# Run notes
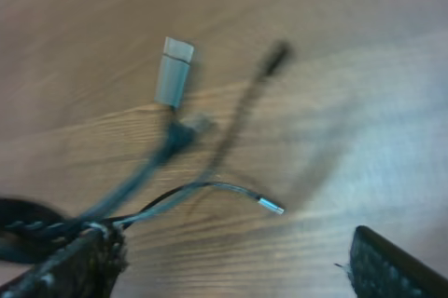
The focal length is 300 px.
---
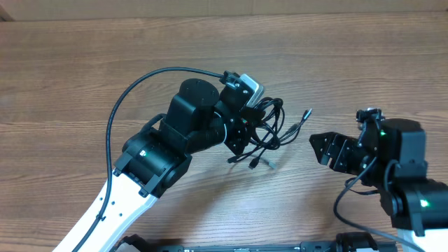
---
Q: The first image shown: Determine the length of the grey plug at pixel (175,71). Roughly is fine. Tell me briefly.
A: Probably 10 cm.
